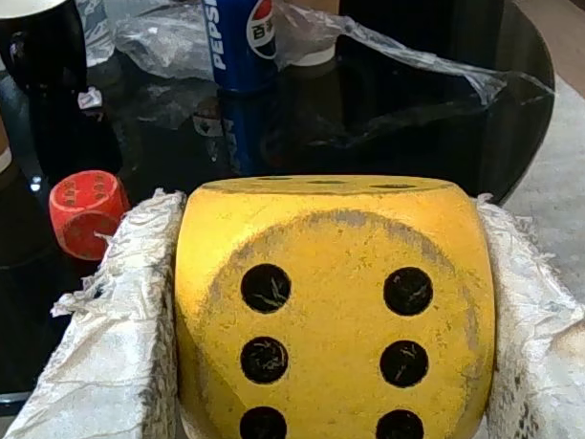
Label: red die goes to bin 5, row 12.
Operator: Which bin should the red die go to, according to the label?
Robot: Bin 5
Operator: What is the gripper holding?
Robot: A large yellow die
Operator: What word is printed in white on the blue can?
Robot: Pepsi
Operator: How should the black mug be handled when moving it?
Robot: Keep it upright and grip it gently so that nothing inside spills.
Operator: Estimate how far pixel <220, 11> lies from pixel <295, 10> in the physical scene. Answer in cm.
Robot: 7.6 centimeters.
